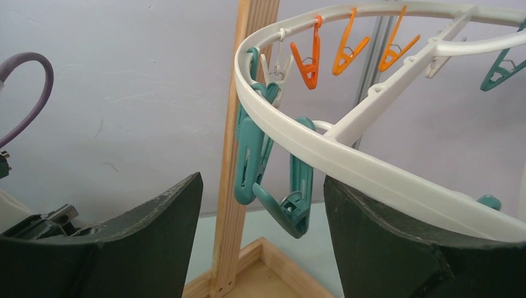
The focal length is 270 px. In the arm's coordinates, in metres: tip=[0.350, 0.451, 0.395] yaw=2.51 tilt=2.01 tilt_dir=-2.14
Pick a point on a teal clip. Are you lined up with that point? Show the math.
Teal clip: at (294, 209)
Going straight down, the gripper lands at: (262, 179)
Gap right in the picture ≈ 0.021 m
Gap up in the picture ≈ -0.005 m
Picture right, in the arm's axes = (cos(yaw), sin(yaw)) = (cos(2.51), sin(2.51)) = (-0.807, 0.590)
Picture up, in the arm's axes = (-sin(yaw), cos(yaw)) = (-0.590, -0.807)
Move = gap right × picture right + gap up × picture up = 0.021 × (-0.807, 0.590) + (-0.005) × (-0.590, -0.807) = (-0.014, 0.016) m
New position = tip + move = (0.350, 0.451) + (-0.014, 0.016) = (0.336, 0.467) m
Length of the move = √((-0.014)² + 0.016²) = 0.021 m
Lined up (within 0.02 m)? 0.021 ≥ 0.02, so no
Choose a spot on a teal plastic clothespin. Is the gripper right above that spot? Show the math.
Teal plastic clothespin: at (254, 142)
Going straight down, the gripper lands at: (262, 179)
Gap right in the picture ≈ -0.006 m
Gap up in the picture ≈ 0.012 m
Picture right, in the arm's axes = (cos(yaw), sin(yaw)) = (cos(2.51), sin(2.51)) = (-0.807, 0.590)
Picture up, in the arm's axes = (-sin(yaw), cos(yaw)) = (-0.590, -0.807)
Move = gap right × picture right + gap up × picture up = -0.006 × (-0.807, 0.590) + 0.012 × (-0.590, -0.807) = (-0.002, -0.013) m
New position = tip + move = (0.350, 0.451) + (-0.002, -0.013) = (0.348, 0.438) m
Length of the move = √((-0.002)² + (-0.013)²) = 0.013 m
Lined up (within 0.02 m)? 0.013 < 0.02, so yes
